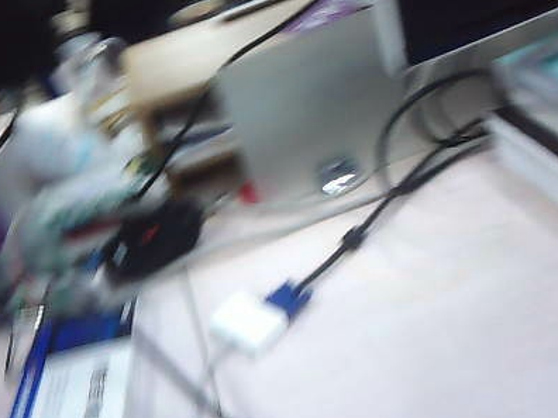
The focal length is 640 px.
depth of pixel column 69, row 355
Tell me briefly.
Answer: Pixel column 69, row 355 sits about 529 mm away.
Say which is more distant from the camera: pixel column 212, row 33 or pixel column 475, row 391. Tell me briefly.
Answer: Pixel column 212, row 33 is further away.
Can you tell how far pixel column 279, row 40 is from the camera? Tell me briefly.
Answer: Approximately 594 mm.
